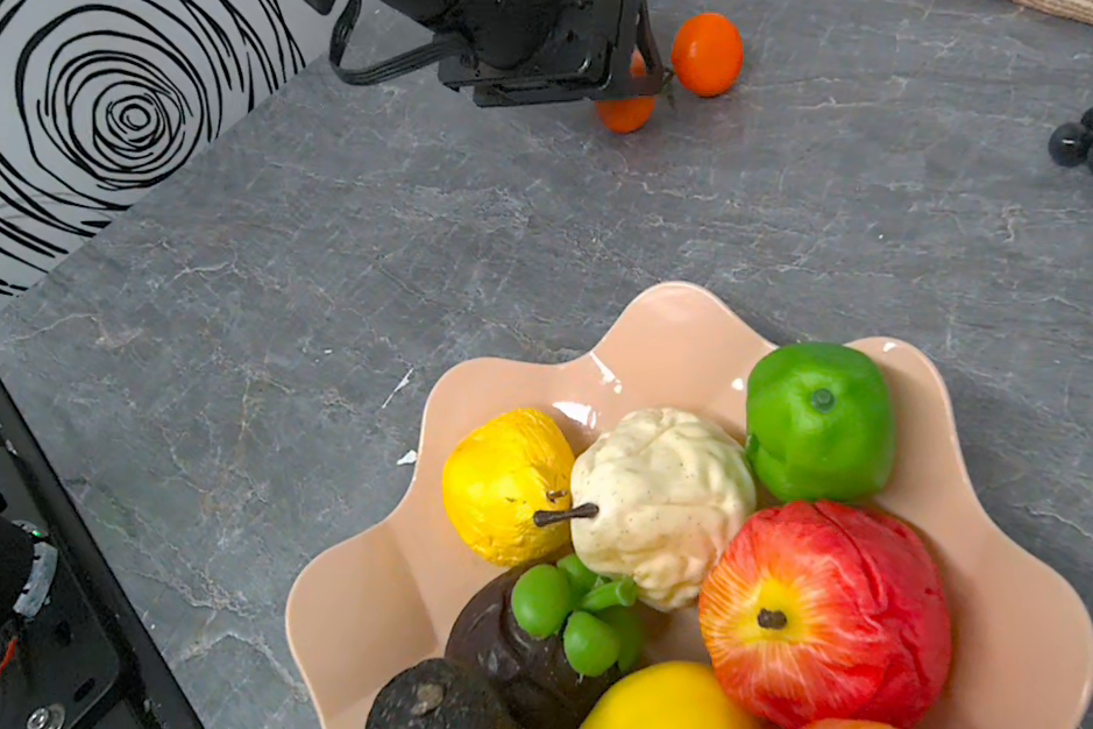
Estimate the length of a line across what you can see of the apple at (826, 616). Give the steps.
True size ≈ 7.1 cm
Edges: (698, 616), (950, 616)
Apparent size = 950 − 698 = 252 px
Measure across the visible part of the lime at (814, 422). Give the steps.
True size ≈ 4.4 cm
Edges: (748, 422), (896, 424)
Apparent size = √((896 − 748)² + (424 − 422)²) = 148 px
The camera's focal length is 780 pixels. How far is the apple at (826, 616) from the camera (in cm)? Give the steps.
Distance = focal length × true size / apparent size = 780 × 7.1 / 252 = 22.0 cm
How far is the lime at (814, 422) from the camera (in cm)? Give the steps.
Distance = focal length × true size / apparent size = 780 × 4.4 / 148 = 23.2 cm
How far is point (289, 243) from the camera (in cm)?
51.1
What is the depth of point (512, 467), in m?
0.277
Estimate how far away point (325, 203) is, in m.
0.525
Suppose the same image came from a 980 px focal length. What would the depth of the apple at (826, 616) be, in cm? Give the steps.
Distance = focal length × true size / apparent size = 980 × 7.1 / 252 = 27.6 cm
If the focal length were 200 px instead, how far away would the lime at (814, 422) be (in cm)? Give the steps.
Distance = focal length × true size / apparent size = 200 × 4.4 / 148 = 5.9 cm
